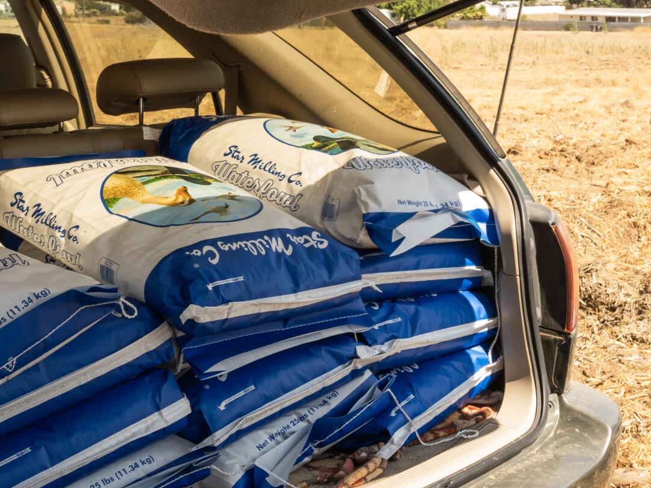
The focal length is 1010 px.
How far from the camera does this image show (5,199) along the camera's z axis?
108 inches

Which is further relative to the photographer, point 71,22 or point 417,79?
point 71,22

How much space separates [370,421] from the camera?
257cm

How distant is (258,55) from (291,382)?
1608 mm

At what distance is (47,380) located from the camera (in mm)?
2026

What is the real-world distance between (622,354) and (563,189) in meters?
2.97

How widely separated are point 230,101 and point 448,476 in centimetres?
200

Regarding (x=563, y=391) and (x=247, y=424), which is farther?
(x=563, y=391)

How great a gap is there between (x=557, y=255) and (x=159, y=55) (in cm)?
168

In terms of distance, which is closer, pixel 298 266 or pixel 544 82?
pixel 298 266

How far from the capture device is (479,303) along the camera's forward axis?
9.32 ft

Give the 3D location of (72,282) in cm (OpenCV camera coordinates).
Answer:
(-55, 8, 218)

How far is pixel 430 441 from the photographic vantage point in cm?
259

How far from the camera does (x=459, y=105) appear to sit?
297 cm

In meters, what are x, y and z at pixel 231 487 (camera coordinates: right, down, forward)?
(-0.21, 0.54, 2.23)

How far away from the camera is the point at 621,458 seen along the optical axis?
146 inches

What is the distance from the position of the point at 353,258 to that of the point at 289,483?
590 mm

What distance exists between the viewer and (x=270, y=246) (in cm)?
244

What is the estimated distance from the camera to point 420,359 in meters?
2.73

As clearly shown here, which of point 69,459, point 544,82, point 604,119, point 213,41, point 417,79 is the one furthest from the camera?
point 544,82

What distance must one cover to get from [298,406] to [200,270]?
1.49 feet

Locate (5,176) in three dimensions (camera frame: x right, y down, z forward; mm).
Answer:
(-891, -188, 2783)

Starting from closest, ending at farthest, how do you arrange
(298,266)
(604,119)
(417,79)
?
(298,266) → (417,79) → (604,119)
